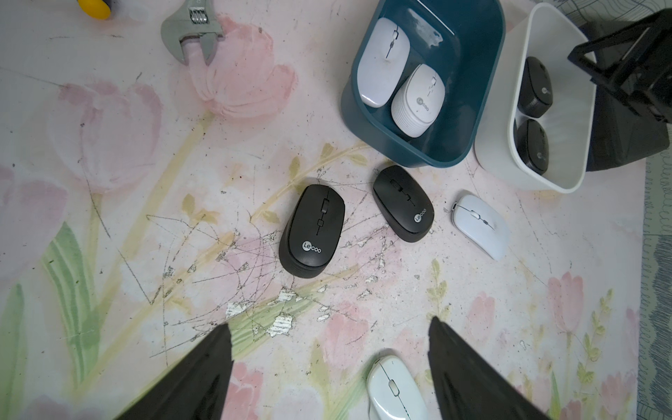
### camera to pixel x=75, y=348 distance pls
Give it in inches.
8.0

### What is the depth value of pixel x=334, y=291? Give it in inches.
11.1

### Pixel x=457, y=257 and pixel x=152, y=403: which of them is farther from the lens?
pixel x=457, y=257

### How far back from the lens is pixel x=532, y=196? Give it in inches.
16.0

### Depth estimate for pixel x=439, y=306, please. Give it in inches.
13.0

